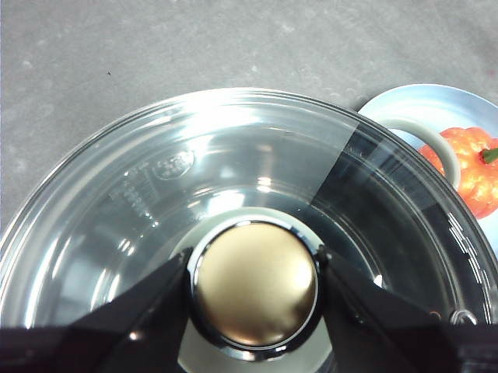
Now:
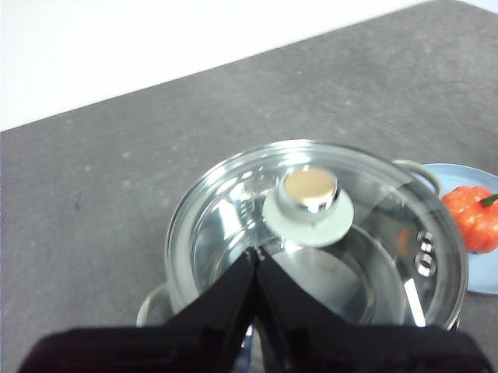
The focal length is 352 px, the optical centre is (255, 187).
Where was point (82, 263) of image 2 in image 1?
out of view
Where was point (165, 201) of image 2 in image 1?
[21, 162]
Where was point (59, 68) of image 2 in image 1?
out of view
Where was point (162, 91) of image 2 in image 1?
out of view
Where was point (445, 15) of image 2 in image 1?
out of view
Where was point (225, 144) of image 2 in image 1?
[110, 52]
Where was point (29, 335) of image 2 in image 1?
out of view
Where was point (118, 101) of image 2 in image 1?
out of view
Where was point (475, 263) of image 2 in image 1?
hidden
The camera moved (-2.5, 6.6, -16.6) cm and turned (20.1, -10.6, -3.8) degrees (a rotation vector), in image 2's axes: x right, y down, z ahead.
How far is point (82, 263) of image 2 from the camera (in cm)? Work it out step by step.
Match in image 1: out of view, so can't triangulate
Estimated depth: about 46.2 cm
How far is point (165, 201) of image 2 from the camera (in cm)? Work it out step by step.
Match in image 1: (21, 162)
Lens distortion: small
Corrected for the turn = (21, 162) rotated by (-20.1, 10.6, 3.8) degrees = (99, 272)
Disparity in y = 272 - 201 = 71 px
Pixels from centre = 272 - 187 = 85 px
Depth = (focal length * move down - pixels from centre * move ahead) / disparity = (352 * 6.6 - 85 * (-16.6)) / 71 = (2323.2 - (-1411)) / 71 = 3734.2 / 71 = 52.6 cm
